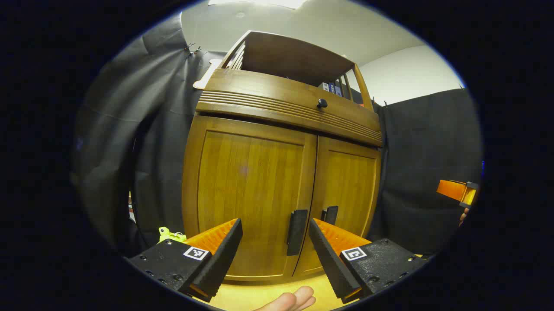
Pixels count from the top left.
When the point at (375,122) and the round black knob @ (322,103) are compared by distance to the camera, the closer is the round black knob @ (322,103).
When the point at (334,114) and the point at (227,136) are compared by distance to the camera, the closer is the point at (227,136).
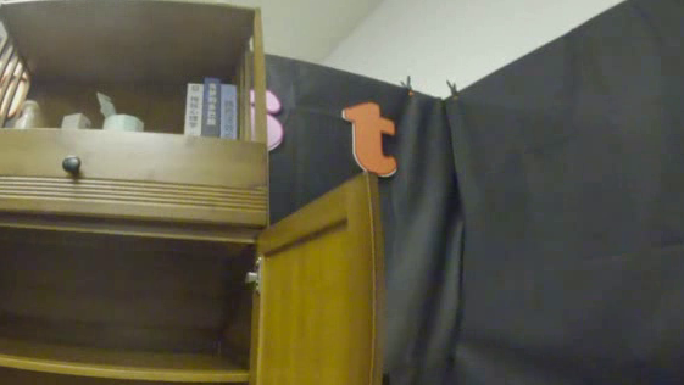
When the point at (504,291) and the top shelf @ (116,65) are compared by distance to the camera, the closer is the top shelf @ (116,65).
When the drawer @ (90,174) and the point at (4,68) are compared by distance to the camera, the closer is the drawer @ (90,174).
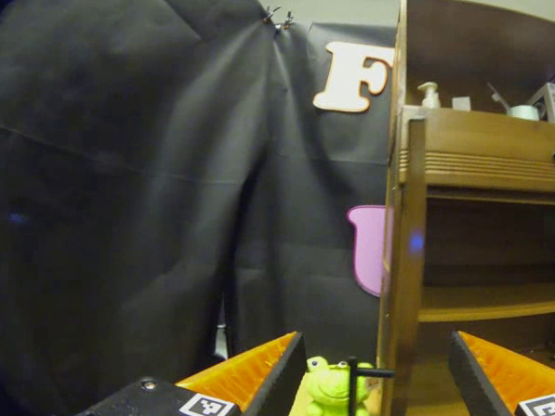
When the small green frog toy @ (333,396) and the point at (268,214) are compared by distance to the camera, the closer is the small green frog toy @ (333,396).
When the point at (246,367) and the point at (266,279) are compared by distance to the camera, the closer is the point at (246,367).
